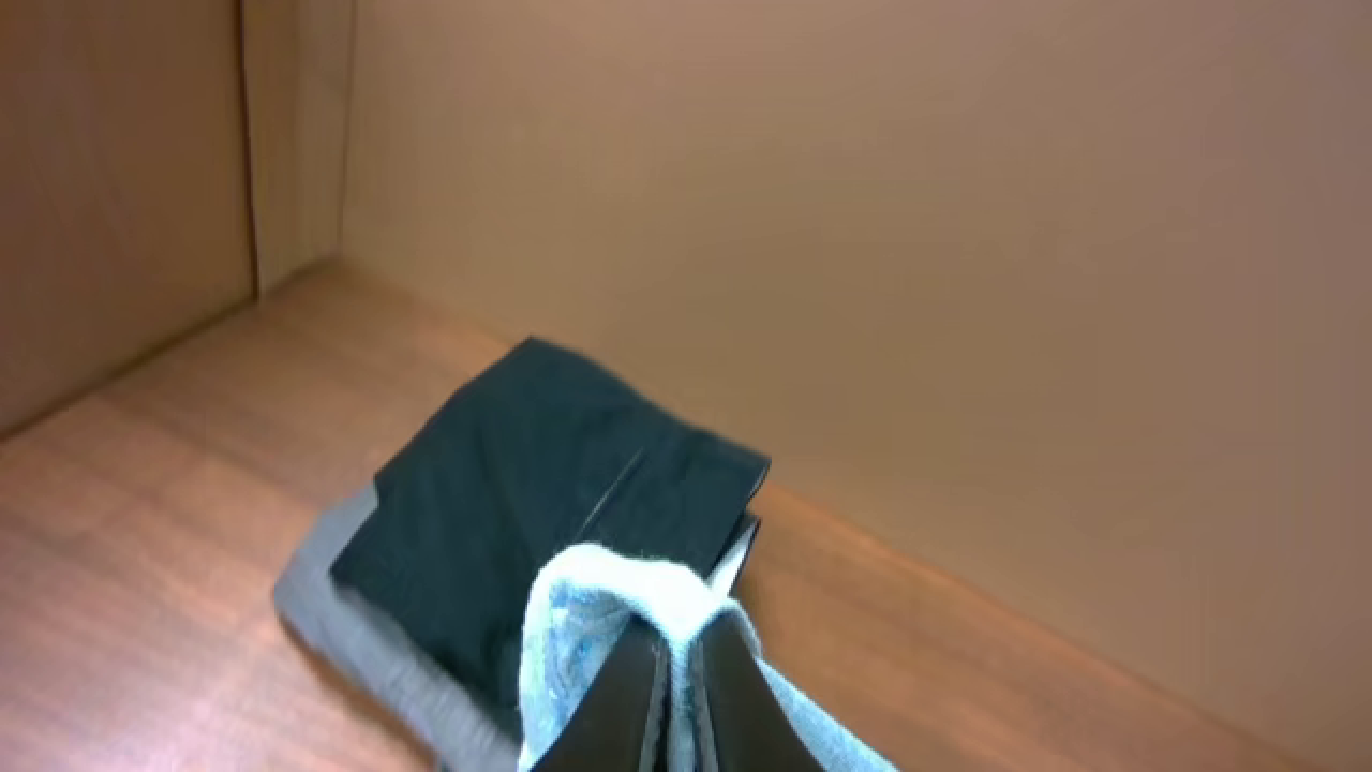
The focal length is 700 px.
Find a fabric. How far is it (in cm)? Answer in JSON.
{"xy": [549, 464], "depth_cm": 53.4}
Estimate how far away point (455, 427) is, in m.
0.519
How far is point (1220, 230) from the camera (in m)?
0.463
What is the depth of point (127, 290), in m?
0.547
